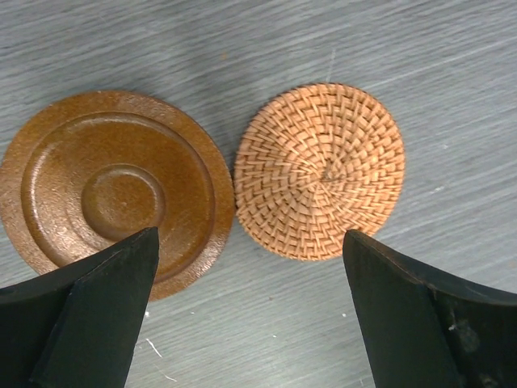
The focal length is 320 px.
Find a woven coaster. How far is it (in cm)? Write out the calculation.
Position in the image: (320, 161)
Opposite edges: (319, 84), (319, 259)
Span in the image = 259 − 84 = 175 px
Physical span ≈ 9.7 cm
Depth = focal length × physical span ÷ span in the image = 320 × 9.7 ÷ 175 = 17.7 cm
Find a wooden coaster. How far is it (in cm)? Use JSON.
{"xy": [107, 165], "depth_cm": 15.2}
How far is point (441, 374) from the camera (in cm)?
7.3
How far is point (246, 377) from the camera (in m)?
0.211
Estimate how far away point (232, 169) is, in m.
0.169
